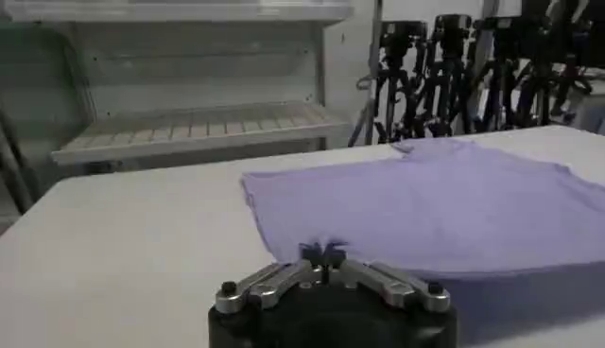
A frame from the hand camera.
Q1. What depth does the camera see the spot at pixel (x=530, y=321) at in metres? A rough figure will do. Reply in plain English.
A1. About 0.27 metres.

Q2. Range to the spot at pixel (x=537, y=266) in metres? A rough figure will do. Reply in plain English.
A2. Roughly 0.34 metres from the viewpoint.

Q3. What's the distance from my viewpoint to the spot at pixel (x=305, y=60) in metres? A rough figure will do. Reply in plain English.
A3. Maybe 1.31 metres.

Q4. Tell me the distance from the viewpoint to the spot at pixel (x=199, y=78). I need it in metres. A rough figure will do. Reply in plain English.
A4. Roughly 1.23 metres.

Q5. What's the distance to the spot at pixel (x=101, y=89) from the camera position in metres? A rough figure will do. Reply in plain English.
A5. Its depth is about 1.15 metres.

